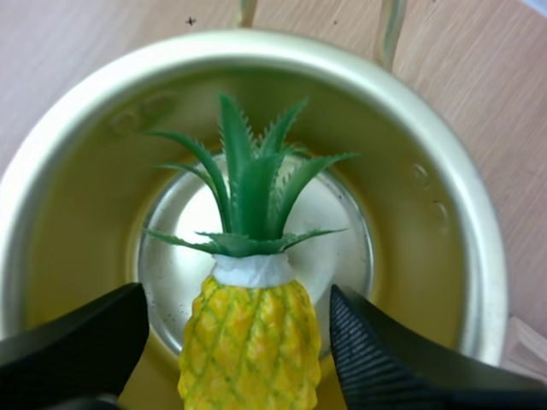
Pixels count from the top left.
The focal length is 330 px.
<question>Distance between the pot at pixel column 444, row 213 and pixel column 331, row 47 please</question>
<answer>6.3 cm</answer>
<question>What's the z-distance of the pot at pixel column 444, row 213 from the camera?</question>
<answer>10.5 cm</answer>
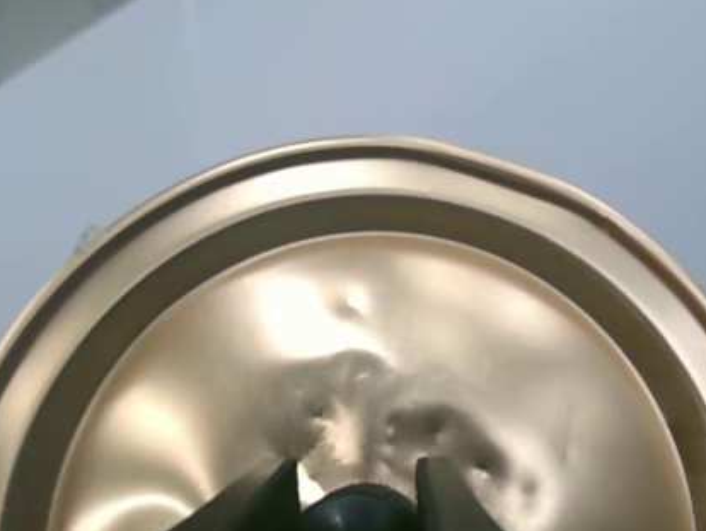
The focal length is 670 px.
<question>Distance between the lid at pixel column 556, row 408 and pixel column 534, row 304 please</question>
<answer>2.3 cm</answer>
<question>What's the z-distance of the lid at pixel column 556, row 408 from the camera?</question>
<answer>13.6 cm</answer>
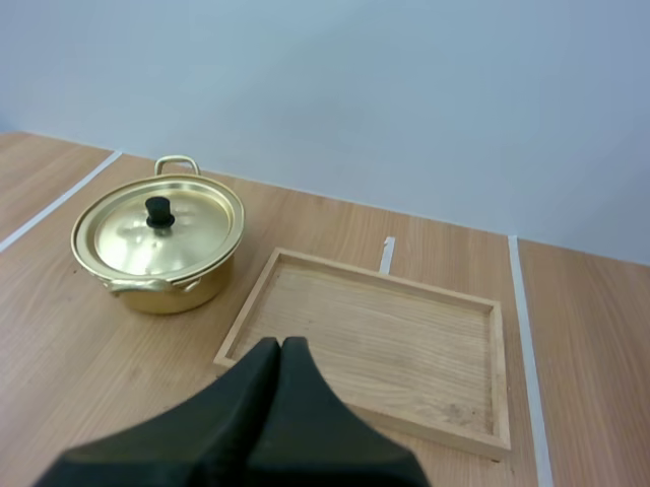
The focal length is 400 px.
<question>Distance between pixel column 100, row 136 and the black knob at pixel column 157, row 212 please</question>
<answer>33.1 cm</answer>
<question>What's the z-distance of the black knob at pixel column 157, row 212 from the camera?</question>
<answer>38.6 cm</answer>
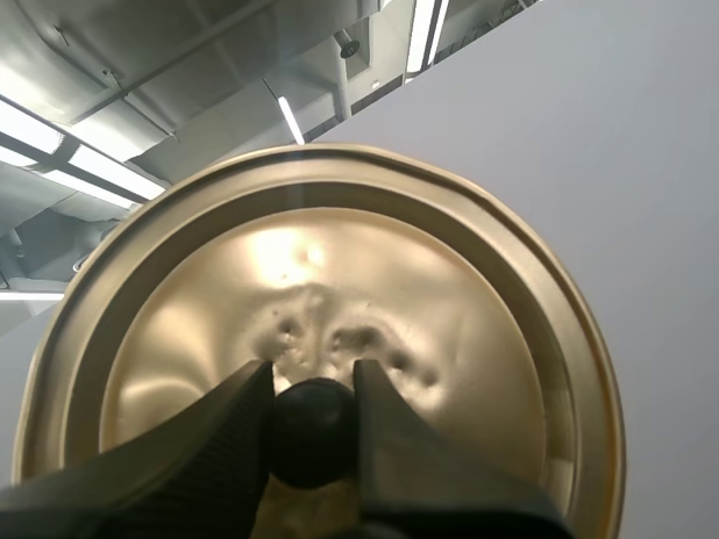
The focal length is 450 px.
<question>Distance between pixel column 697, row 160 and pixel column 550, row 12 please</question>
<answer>18.6 cm</answer>
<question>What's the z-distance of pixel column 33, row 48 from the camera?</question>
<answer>110.1 cm</answer>
